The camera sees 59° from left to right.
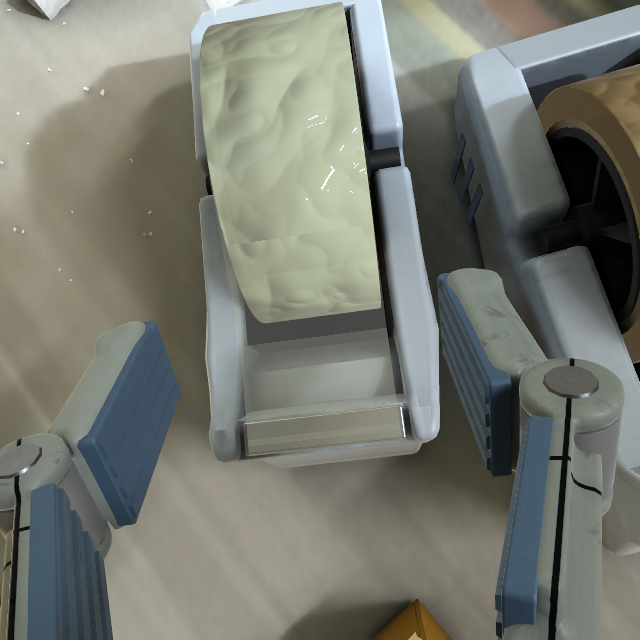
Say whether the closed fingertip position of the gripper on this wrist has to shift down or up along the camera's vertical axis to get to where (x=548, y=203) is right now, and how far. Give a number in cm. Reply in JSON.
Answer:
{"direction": "up", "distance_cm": 5.1}

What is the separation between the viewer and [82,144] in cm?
32.6

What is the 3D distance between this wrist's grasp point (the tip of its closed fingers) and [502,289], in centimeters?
4.6

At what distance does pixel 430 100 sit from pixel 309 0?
9.7cm

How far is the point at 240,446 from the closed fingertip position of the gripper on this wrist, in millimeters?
66

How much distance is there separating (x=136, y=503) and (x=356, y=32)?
198 mm

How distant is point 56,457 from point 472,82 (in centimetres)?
19.7

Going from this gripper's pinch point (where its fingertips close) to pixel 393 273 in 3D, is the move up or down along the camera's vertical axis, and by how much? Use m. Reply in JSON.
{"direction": "up", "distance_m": 0.026}

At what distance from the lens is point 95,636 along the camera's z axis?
78 mm

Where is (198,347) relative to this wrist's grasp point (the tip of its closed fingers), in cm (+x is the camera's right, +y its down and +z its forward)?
(-6.0, 0.6, 16.8)

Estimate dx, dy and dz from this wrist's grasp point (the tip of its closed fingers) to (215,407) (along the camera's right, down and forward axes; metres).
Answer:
(-0.031, 0.021, 0.062)

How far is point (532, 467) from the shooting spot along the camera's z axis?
0.244 feet

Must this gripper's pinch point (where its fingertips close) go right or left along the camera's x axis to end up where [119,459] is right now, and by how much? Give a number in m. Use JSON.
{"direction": "left", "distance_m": 0.033}

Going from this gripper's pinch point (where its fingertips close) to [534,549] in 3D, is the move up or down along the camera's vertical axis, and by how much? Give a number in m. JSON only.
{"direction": "down", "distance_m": 0.017}

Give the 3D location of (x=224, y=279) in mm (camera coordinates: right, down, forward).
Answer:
(-36, -15, 211)

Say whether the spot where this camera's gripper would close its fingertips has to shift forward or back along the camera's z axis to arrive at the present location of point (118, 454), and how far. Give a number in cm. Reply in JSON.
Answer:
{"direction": "back", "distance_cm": 2.4}

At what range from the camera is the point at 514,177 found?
20.6 cm

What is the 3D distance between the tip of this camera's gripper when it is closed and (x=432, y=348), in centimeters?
7.8

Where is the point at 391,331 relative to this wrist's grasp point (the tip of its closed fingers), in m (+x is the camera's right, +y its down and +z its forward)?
(0.033, -0.004, 0.104)

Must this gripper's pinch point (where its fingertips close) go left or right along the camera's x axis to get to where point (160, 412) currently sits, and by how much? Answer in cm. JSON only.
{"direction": "left", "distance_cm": 3.2}
